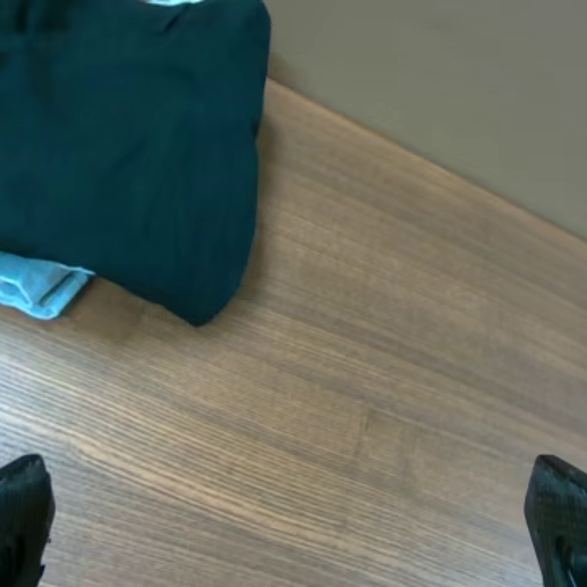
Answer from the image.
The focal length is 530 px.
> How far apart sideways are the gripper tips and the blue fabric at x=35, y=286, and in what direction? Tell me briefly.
I'd say 14.0 centimetres left.
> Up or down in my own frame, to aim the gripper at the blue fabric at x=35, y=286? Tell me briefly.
Go down.
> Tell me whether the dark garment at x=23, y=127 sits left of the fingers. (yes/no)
yes
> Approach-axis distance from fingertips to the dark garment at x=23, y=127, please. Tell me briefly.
The dark garment at x=23, y=127: 23.5 centimetres.
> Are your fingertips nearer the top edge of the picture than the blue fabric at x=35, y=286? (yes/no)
No.
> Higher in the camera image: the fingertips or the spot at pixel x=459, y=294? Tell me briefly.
The spot at pixel x=459, y=294 is higher in the camera image.
